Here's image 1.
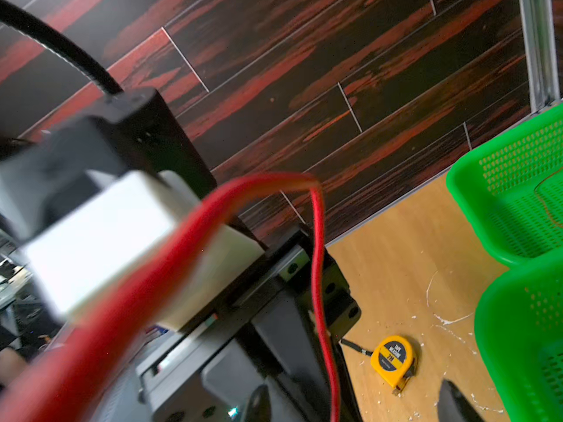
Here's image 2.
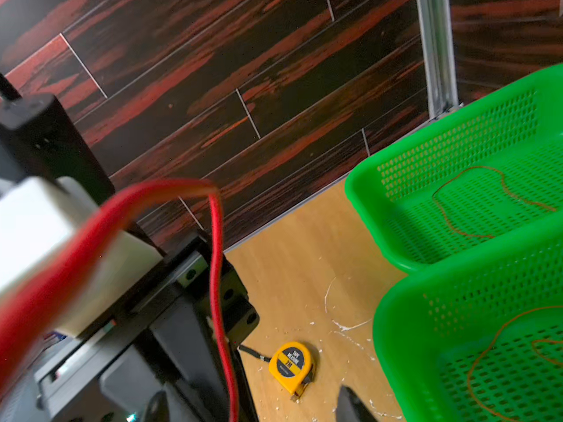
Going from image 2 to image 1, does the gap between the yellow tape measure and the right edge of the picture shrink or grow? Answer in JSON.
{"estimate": "shrink"}
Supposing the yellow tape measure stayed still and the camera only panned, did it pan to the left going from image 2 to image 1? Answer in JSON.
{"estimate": "yes"}
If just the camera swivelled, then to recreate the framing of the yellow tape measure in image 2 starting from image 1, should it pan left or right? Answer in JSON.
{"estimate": "right"}
